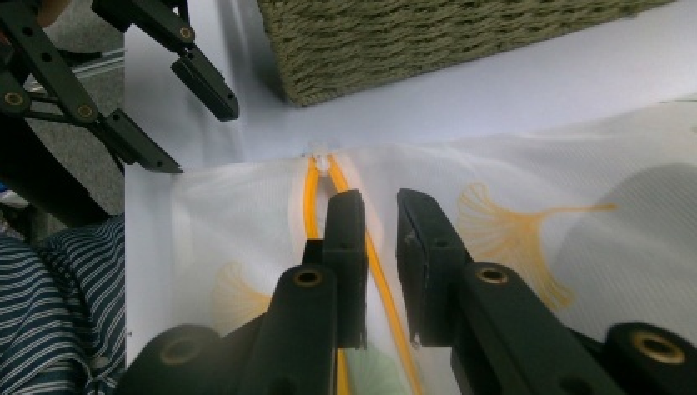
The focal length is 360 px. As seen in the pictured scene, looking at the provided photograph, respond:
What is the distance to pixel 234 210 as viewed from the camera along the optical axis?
0.206 metres

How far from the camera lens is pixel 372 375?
17.0 cm

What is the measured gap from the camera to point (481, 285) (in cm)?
6.7

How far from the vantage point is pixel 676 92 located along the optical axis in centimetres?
22.2

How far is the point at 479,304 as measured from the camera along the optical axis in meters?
0.063

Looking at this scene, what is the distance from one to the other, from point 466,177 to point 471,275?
0.148m

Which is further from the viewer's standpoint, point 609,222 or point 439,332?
point 609,222

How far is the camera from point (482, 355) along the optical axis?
0.205 feet

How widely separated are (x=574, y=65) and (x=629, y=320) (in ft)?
0.526

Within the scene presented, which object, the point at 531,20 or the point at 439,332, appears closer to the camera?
the point at 439,332

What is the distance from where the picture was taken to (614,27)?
0.812 feet

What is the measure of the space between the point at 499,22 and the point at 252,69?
0.163 meters

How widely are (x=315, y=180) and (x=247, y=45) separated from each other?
0.130 meters

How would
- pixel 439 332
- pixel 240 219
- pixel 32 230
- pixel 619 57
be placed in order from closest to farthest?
pixel 439 332 < pixel 240 219 < pixel 619 57 < pixel 32 230

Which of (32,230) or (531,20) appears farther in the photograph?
(32,230)

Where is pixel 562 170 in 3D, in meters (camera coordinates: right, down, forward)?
(0.122, -0.015, 0.206)

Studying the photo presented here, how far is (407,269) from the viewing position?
0.288 feet

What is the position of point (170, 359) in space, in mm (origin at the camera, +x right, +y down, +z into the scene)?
(-27, 24, 54)

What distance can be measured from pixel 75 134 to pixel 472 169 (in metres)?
1.264

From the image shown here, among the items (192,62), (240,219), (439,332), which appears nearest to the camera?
(439,332)

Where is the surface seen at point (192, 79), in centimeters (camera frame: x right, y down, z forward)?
(-8.1, -6.2, 18.8)

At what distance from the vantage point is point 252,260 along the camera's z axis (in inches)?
7.68

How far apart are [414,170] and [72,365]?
246 mm
